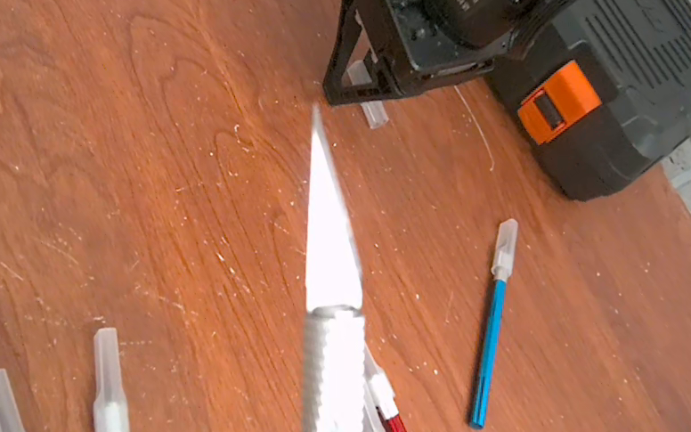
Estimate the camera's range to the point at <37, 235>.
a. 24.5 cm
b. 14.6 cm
a
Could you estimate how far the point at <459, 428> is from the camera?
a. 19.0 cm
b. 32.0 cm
b
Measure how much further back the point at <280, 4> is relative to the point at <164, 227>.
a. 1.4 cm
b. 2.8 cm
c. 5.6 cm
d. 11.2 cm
d
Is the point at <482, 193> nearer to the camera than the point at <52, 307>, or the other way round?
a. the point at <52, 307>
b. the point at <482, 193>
a
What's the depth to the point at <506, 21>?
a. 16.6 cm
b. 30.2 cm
b
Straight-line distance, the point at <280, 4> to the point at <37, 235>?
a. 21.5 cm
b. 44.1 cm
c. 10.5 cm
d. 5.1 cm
a
